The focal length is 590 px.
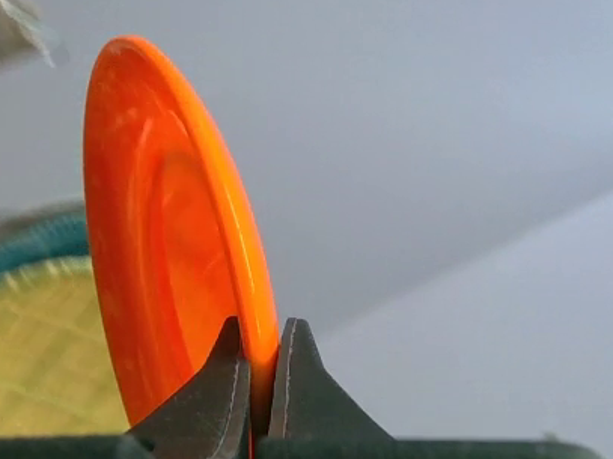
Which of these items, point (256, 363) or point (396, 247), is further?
point (396, 247)

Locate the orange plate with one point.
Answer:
(170, 294)

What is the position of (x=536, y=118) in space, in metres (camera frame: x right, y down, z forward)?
(0.243, -0.117, 0.631)

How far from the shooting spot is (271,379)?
0.10 meters

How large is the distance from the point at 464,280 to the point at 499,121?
0.617 ft

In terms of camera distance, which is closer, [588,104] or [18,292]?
[18,292]

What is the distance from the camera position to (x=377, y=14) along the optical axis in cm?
59.8

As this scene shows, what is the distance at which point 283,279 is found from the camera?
0.75 meters

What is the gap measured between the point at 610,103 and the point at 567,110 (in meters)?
0.04

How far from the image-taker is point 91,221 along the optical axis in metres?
0.22

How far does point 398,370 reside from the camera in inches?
25.60

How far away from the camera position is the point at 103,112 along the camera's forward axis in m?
0.19

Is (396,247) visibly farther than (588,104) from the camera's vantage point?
Yes

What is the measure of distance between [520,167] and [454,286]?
0.510 ft

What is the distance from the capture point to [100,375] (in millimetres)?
387

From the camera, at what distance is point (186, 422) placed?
0.264ft

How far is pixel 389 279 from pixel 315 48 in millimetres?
292

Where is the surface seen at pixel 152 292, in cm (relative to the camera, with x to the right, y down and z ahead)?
(-5.6, 2.3, 21.3)
